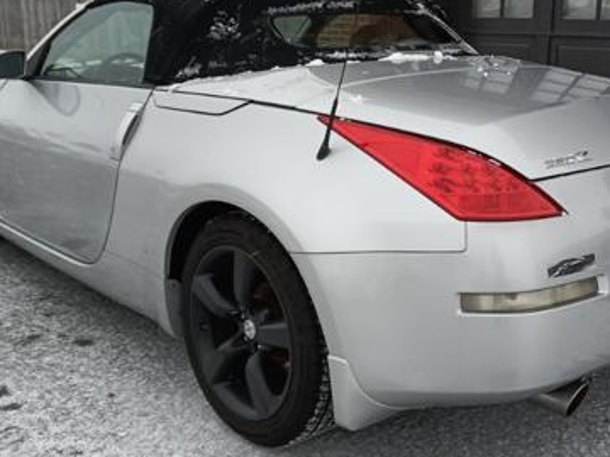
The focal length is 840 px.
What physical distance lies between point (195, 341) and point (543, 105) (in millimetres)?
1348

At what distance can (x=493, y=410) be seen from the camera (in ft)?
9.62

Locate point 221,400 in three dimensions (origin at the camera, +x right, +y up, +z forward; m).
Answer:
(-0.27, -0.55, 2.74)

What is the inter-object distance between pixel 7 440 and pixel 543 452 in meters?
1.72

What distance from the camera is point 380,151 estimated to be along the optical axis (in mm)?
2229

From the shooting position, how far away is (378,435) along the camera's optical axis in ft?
9.13

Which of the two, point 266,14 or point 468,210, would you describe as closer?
point 468,210

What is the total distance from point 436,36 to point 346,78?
106 centimetres

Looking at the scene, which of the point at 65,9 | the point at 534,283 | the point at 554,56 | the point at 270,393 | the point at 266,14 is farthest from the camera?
the point at 65,9

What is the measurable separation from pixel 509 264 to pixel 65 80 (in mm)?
2234

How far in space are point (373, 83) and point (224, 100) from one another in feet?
1.58

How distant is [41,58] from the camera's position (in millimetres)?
3839

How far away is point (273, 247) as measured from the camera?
7.88 ft

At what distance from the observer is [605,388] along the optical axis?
3079mm

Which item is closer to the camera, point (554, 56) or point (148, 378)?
point (148, 378)

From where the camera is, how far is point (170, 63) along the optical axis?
9.91 ft

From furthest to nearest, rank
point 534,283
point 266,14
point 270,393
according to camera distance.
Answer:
1. point 266,14
2. point 270,393
3. point 534,283

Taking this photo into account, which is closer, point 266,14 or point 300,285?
point 300,285

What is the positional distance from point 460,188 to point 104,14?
83.3 inches

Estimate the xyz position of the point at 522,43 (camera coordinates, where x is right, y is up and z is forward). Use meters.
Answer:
(2.22, 1.89, 8.43)

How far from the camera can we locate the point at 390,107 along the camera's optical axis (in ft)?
7.84

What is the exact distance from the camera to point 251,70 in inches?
118

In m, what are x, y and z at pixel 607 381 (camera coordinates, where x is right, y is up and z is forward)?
(1.14, -0.58, 3.13)
